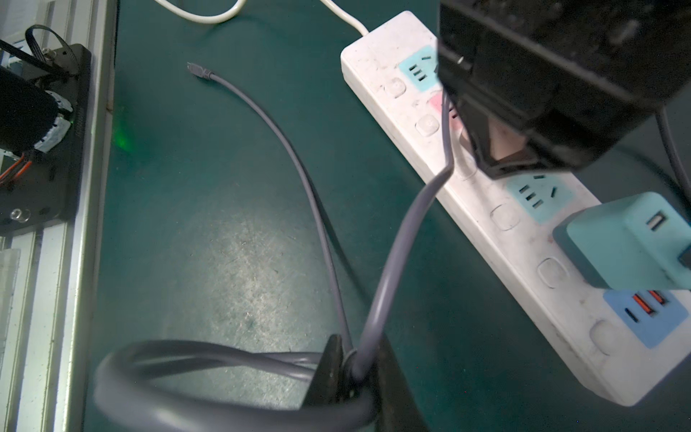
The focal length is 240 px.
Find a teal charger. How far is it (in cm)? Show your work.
Pixel: (624, 240)
Edges: (620, 199), (623, 290)
Span in the image = √((623 − 620)² + (290 − 199)²) = 91 px
Real span ≈ 4.8 cm
Distance from the camera = focal length × real span / span in the image = 240 × 4.8 / 91 = 12.7 cm
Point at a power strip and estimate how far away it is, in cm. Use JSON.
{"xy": [507, 213], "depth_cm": 16.8}
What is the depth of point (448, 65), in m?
0.107
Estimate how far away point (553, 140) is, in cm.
9.4
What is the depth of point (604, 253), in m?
0.132
